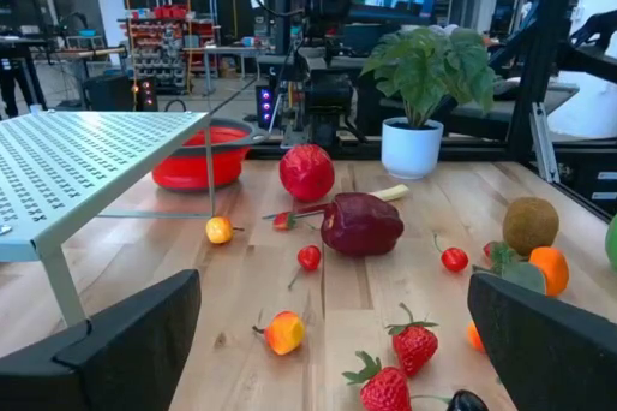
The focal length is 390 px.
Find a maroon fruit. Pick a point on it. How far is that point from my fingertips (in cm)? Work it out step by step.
Where the fingertips would meet: pixel (337, 287), depth ≈ 11.0 cm
Maroon fruit: pixel (361, 225), depth ≈ 41.7 cm
Ahead = object depth - fingertip depth = 41.7 - 11.0 = 30.7 cm
Right of the fingertips ≈ 5.5 cm
Down from the fingertips ≈ -1.3 cm
Straight-line distance = sqrt(ahead^2 + right^2 + down^2) = sqrt(30.7^2 + 5.5^2 + (-1.3)^2) = 31.2 cm
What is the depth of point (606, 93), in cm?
84.1
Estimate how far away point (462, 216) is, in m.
0.525
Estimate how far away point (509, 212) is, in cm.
44.2
